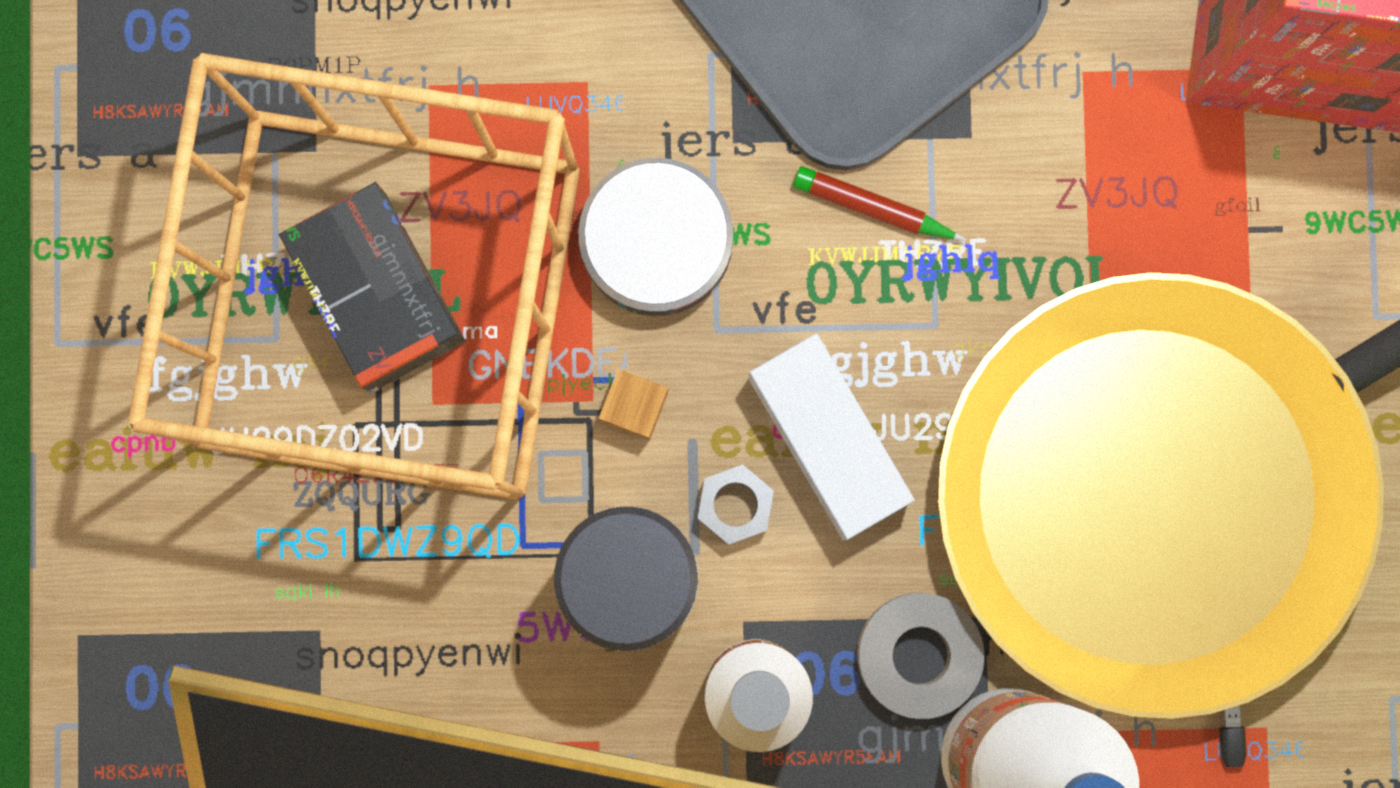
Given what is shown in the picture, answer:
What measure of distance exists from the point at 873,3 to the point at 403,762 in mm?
504

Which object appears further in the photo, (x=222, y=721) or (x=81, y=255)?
(x=81, y=255)

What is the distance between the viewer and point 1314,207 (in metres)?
1.349

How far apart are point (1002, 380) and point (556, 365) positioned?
248 mm

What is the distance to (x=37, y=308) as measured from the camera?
134.6cm

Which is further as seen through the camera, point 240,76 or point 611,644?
point 240,76

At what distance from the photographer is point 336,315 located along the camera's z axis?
1.300 m

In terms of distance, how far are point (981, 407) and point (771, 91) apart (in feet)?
0.704

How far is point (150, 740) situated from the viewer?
1327 millimetres

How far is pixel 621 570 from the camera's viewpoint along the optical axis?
1.224m

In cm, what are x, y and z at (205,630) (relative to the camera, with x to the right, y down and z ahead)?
(-27.5, 13.1, 133.2)

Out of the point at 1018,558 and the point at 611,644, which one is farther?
the point at 1018,558

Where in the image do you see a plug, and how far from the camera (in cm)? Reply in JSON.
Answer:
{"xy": [1232, 739], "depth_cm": 131.6}

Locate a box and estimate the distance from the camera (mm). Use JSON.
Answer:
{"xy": [372, 288], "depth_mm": 1301}

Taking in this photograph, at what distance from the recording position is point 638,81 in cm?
135.5

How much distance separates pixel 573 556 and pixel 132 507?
27.6cm

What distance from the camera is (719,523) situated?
4.316 feet

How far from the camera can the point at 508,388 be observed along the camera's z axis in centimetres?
118.3

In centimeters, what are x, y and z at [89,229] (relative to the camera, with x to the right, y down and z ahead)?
(-34.3, -9.3, 134.9)
